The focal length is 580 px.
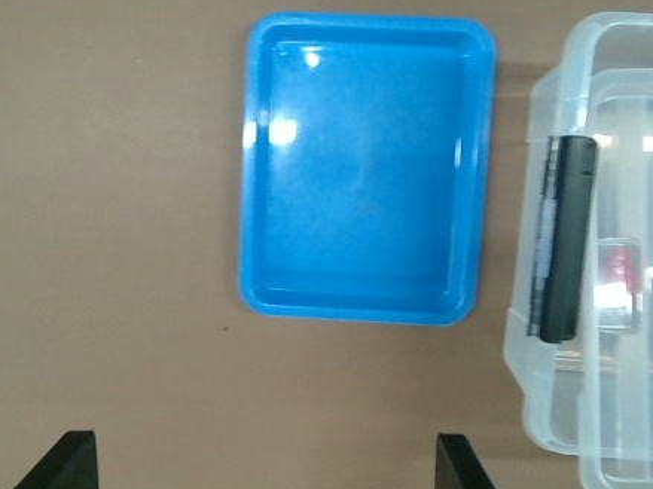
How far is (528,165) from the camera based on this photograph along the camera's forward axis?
0.661 metres

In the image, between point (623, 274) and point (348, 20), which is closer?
point (348, 20)

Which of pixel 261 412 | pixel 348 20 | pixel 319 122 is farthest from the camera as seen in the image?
pixel 261 412

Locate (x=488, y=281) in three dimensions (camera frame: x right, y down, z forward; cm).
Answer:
(18.8, 4.3, 67.9)

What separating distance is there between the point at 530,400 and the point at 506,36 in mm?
390

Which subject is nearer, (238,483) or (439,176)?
(439,176)

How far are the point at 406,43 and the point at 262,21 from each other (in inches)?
6.28

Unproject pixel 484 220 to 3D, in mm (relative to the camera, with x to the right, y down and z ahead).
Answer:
(180, -27, 670)

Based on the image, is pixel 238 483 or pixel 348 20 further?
pixel 238 483

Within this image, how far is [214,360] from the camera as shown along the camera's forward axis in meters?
0.690

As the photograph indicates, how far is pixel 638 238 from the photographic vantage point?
0.671 meters

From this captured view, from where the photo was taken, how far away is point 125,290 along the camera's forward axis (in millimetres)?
679

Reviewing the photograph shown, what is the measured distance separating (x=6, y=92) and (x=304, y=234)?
0.382m

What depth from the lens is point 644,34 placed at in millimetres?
503

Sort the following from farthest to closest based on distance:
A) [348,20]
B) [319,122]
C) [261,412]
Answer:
[261,412]
[319,122]
[348,20]

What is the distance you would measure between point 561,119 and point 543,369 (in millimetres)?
220

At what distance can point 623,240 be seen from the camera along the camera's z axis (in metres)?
0.666

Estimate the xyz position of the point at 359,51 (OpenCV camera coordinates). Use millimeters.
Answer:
(36, -215, 645)

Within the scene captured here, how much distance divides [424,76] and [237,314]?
0.348 metres

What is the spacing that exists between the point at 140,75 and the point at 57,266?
248mm

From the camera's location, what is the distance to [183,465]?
0.706 meters

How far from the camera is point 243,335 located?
0.686 m

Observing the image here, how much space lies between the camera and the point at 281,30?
622 millimetres
